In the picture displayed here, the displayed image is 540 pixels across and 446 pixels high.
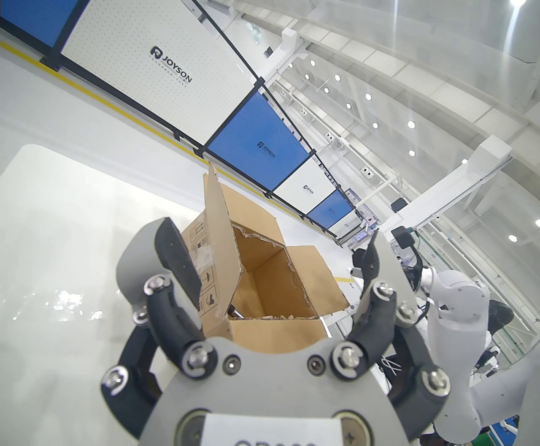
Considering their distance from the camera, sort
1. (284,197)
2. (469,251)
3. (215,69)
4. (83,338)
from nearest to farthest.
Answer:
1. (83,338)
2. (215,69)
3. (284,197)
4. (469,251)

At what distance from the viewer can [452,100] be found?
21.299 ft

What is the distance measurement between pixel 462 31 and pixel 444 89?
189.6cm

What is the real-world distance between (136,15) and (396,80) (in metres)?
9.088

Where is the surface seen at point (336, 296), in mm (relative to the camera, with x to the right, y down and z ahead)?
(186, 218, 597)

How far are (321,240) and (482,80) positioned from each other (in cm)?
760.7

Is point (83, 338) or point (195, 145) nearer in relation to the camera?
point (83, 338)

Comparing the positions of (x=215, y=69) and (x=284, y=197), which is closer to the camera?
(x=215, y=69)

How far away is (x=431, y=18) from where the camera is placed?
544.3 cm

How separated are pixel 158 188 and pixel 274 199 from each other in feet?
8.084

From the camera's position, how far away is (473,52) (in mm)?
5311

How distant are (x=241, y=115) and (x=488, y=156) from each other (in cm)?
757.8

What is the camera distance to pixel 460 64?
5.912m

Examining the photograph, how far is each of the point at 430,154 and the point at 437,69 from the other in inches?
117.07

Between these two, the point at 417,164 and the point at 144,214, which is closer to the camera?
the point at 144,214

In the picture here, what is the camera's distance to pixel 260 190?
351.5 centimetres

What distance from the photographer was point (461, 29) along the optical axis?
507.7cm

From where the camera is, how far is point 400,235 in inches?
17.00

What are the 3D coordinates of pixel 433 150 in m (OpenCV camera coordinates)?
(6.105, -2.786, 7.491)

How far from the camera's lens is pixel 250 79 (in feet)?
6.950

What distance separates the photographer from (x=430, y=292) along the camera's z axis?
42.8 cm

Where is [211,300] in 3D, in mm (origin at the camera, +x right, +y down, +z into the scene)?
(-99, 121, 312)

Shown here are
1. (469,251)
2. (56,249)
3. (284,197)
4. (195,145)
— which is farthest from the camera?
(469,251)
